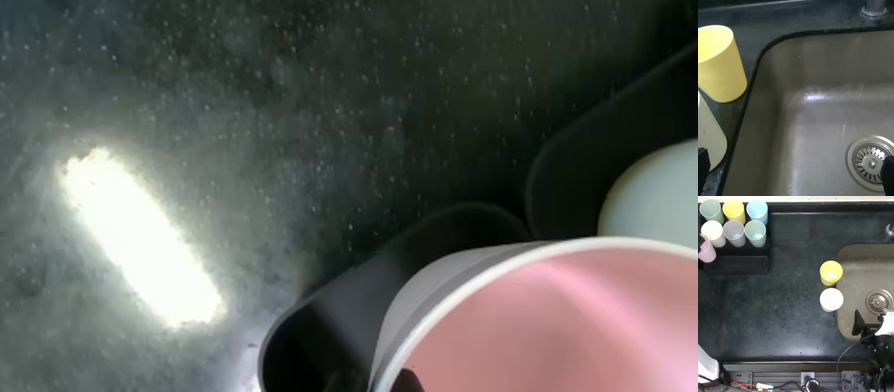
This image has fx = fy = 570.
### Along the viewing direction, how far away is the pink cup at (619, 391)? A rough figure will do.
14 cm

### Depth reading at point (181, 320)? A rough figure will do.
20 cm

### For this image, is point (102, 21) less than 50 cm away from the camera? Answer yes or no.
yes

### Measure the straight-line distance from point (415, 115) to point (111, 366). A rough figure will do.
14 cm

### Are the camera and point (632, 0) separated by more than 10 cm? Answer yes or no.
yes

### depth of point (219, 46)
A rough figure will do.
19 cm

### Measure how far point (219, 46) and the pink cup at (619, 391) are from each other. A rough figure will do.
16 cm

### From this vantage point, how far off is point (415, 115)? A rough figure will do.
20 cm

